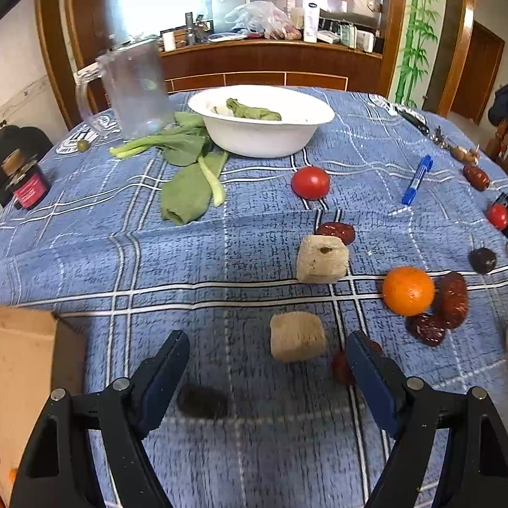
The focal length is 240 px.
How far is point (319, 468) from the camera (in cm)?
9.8
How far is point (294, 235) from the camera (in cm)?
18.0
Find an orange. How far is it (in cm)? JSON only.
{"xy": [408, 291], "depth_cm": 13.0}
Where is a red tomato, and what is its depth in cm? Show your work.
Location: (310, 183)
Edges: (290, 183), (330, 183)
Apparent span = 330 - 290 = 40 px
Real span ≈ 3.3 cm
Depth = focal length * real span / apparent span = 240 * 3.3 / 40 = 19.8 cm
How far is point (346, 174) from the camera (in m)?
0.22
